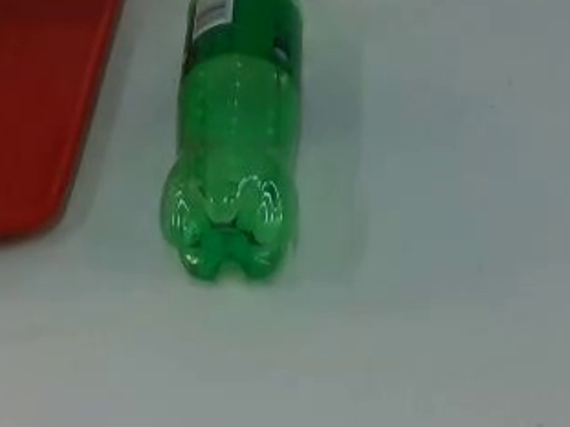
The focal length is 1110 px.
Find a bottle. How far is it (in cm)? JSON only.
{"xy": [228, 204], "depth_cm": 47.9}
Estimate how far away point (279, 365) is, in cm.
47.8
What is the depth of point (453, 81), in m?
0.592
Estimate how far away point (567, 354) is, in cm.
47.4
